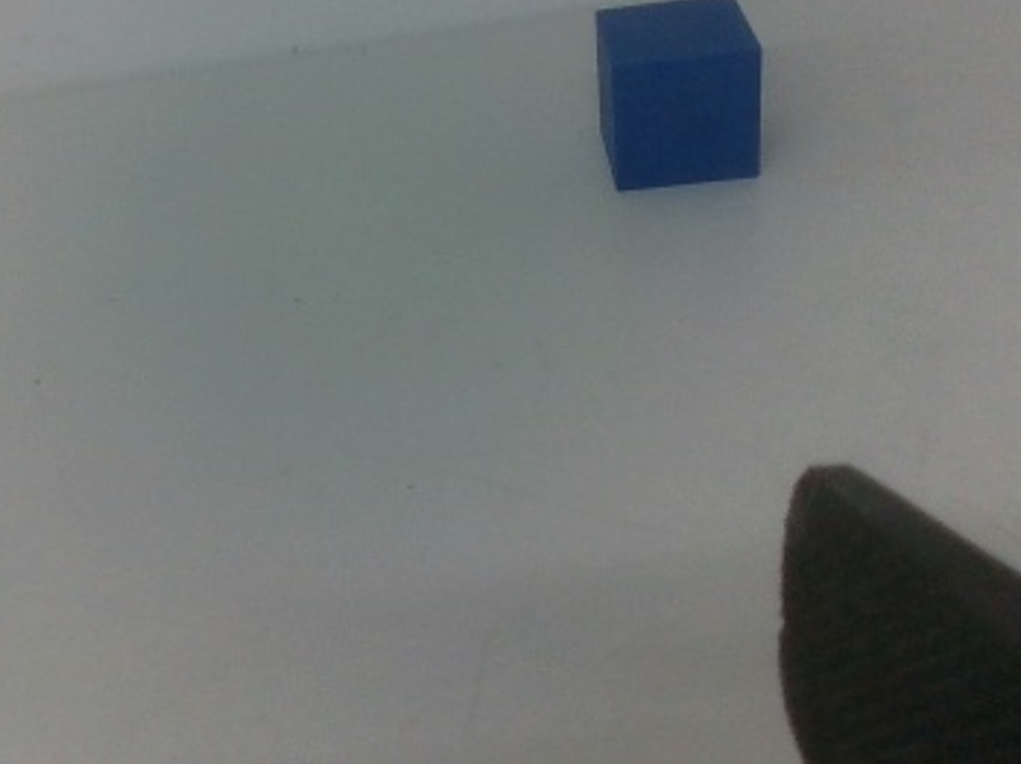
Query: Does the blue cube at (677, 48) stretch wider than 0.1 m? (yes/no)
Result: no
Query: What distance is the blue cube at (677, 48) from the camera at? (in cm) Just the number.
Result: 44.6
